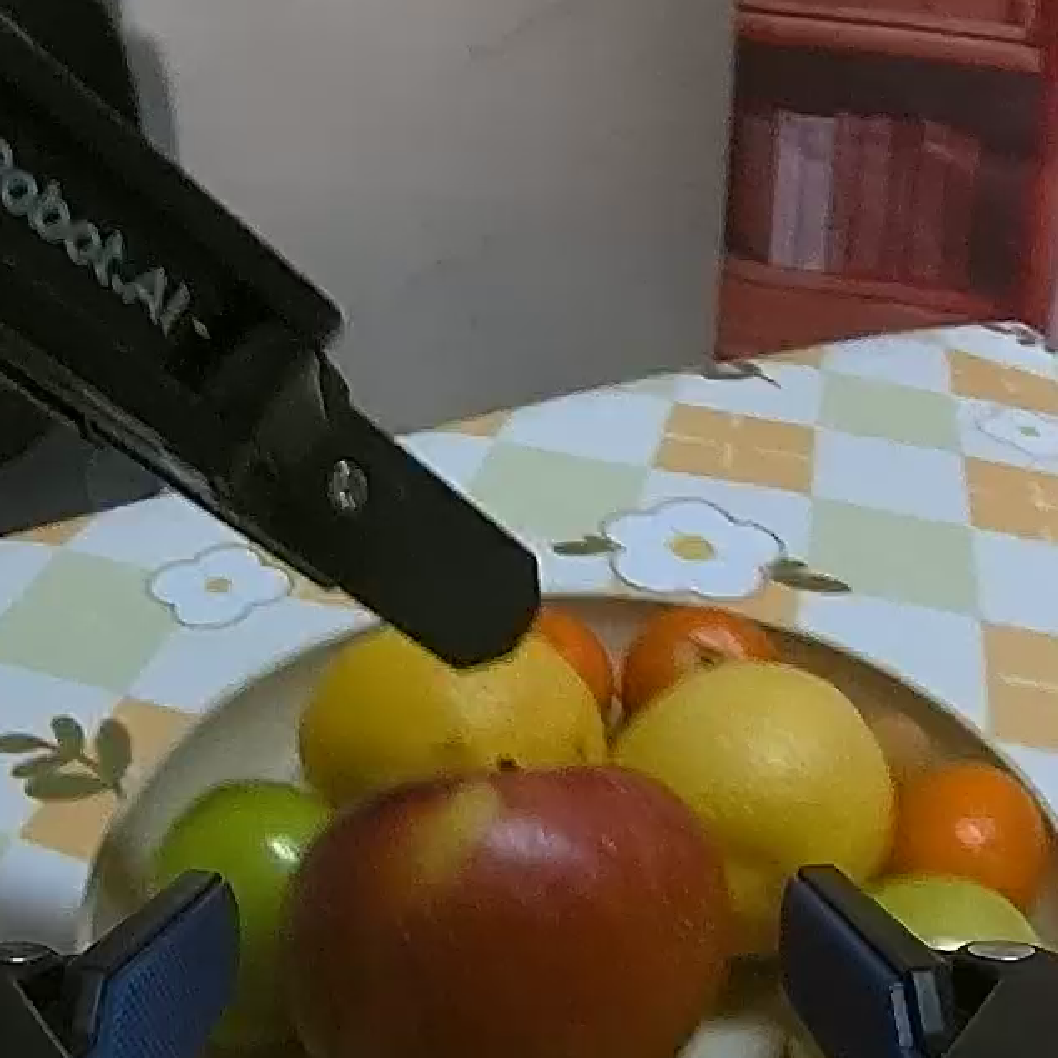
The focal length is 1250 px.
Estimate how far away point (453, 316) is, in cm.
120.9
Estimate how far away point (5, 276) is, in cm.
9.4
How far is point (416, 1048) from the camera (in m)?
0.136
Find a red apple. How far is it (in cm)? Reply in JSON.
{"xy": [506, 948], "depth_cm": 13.4}
